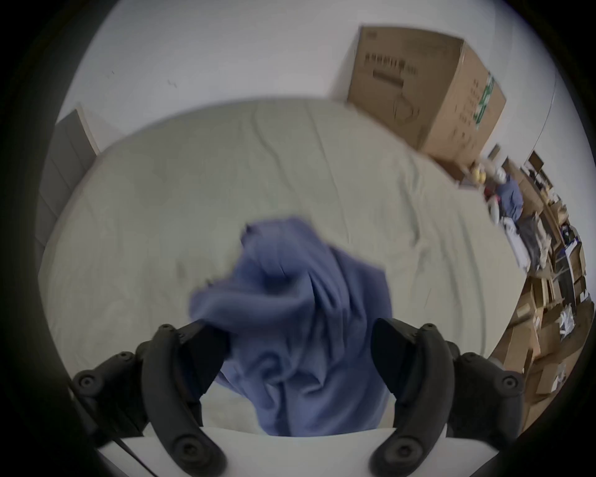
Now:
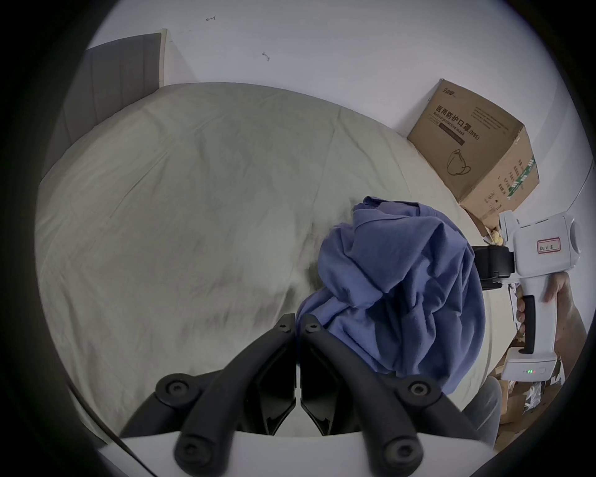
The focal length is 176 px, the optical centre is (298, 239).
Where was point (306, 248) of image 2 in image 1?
[190, 301]
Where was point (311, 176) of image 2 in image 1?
[198, 218]
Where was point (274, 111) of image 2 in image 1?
[181, 146]
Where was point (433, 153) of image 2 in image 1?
[376, 107]
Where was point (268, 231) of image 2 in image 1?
[163, 295]
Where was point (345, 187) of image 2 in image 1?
[233, 213]
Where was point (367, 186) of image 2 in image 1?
[264, 196]
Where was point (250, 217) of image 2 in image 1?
[152, 286]
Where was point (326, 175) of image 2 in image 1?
[214, 207]
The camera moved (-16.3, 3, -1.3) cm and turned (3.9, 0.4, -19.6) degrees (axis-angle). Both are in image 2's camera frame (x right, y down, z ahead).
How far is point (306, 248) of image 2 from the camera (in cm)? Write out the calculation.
In image 1: (190, 301)
Lens distortion: too large to triangulate
Depth: about 19.1 cm
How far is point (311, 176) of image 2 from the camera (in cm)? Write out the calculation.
In image 1: (198, 218)
Lens distortion: too large to triangulate
Depth: about 26.7 cm
